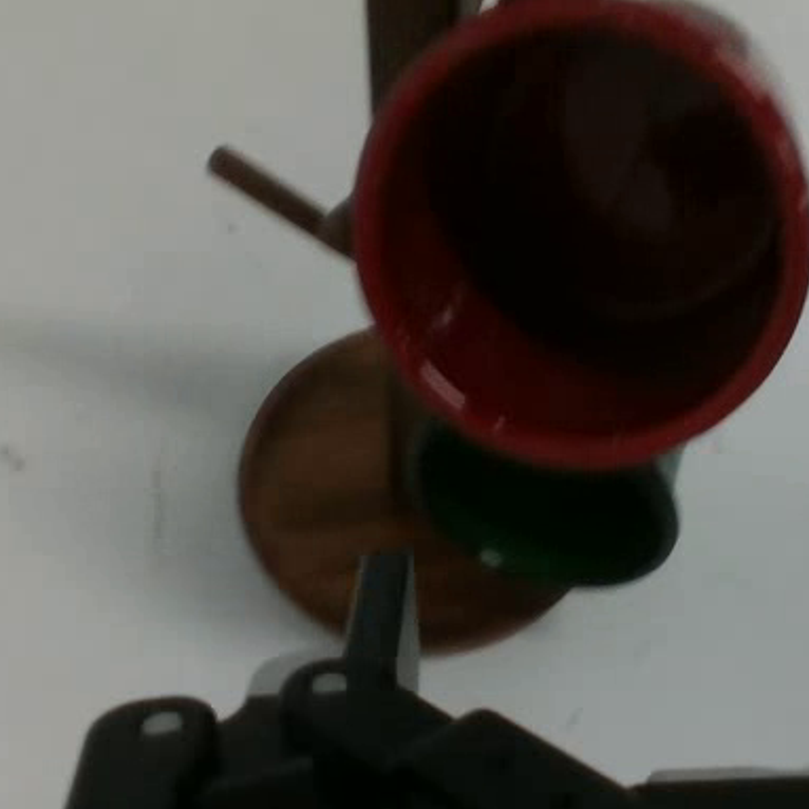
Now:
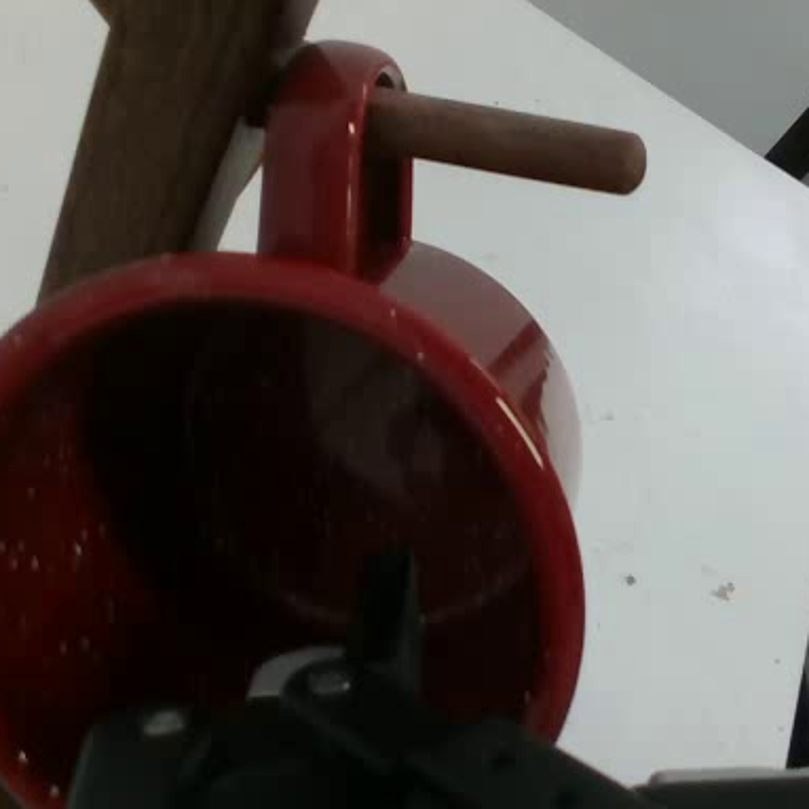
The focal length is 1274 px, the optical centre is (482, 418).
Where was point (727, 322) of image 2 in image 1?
out of view
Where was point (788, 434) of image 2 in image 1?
out of view
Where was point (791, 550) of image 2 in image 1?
out of view
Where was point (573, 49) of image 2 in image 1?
out of view
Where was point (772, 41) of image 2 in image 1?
out of view
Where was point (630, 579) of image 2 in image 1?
out of view
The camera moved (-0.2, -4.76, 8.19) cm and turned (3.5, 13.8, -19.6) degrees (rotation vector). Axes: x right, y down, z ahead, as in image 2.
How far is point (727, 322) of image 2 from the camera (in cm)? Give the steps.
Match in image 1: out of view, so can't triangulate
Depth ≈ 63.6 cm
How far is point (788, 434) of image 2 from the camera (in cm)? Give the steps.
Match in image 1: out of view, so can't triangulate
Depth ≈ 61.5 cm
